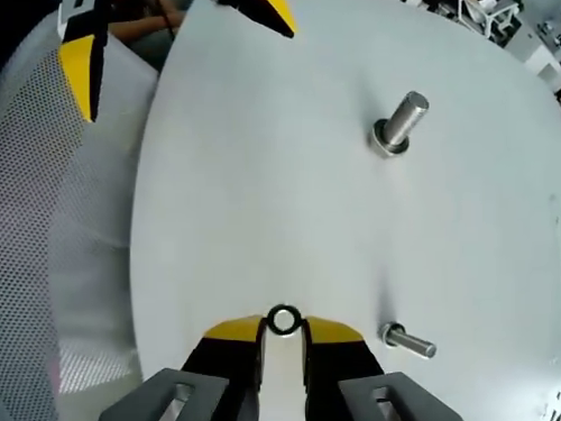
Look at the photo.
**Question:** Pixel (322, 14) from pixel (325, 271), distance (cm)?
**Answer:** 34.1

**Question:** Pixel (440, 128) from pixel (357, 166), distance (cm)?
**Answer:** 12.1

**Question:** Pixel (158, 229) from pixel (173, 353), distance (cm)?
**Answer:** 9.7

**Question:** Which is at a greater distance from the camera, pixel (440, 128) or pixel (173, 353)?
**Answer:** pixel (440, 128)

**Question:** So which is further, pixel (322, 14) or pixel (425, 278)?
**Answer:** pixel (322, 14)

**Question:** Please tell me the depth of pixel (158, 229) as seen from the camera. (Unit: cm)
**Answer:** 16.8

